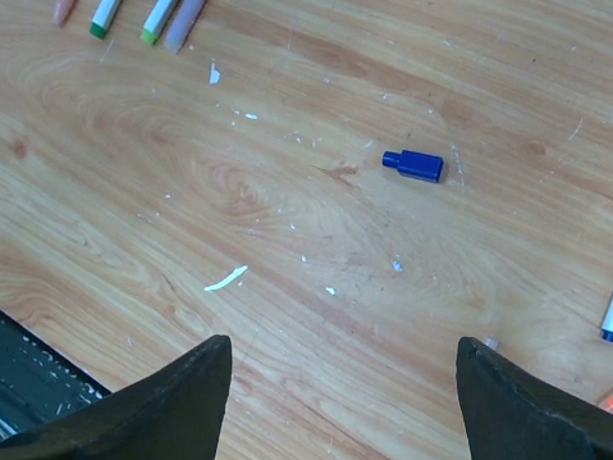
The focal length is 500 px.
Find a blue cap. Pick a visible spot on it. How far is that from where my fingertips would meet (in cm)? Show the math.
Where the fingertips would meet: pixel (325, 347), depth ~ 14.9 cm
Blue cap: pixel (420, 165), depth ~ 27.6 cm
Forward = object depth - fingertip depth = 27.6 - 14.9 = 12.7 cm
Right of the fingertips ~ 4.7 cm
Down from the fingertips ~ -8.4 cm
Straight-line distance = sqrt(forward**2 + right**2 + down**2) = sqrt(12.7**2 + 4.7**2 + (-8.4)**2) = 15.9 cm
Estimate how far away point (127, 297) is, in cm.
34.3
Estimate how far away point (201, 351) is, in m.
0.127
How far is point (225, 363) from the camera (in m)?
0.142
